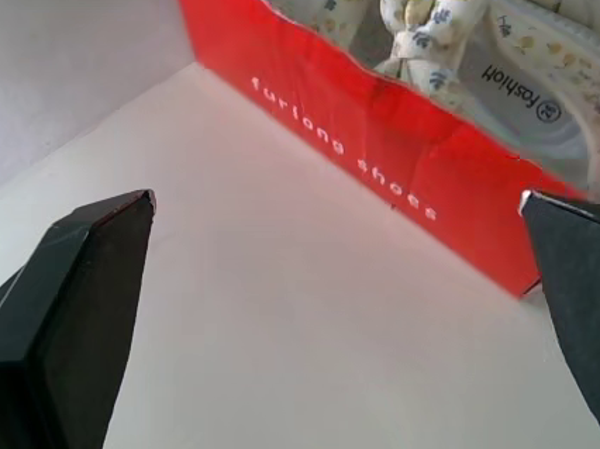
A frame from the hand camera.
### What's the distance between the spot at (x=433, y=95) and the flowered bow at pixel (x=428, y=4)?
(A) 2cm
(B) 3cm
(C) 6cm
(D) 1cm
B

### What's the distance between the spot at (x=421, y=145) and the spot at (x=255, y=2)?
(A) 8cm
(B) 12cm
A

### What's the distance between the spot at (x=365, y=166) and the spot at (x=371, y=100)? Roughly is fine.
4cm

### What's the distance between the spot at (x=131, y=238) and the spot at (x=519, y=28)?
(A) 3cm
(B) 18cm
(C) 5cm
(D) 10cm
B

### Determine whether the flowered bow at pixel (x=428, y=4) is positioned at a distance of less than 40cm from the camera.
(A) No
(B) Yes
B

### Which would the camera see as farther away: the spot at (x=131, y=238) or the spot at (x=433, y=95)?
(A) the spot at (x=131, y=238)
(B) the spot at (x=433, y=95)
B

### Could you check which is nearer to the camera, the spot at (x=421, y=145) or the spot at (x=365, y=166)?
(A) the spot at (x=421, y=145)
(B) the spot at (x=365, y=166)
A

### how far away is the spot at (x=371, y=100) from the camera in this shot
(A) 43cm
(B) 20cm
B

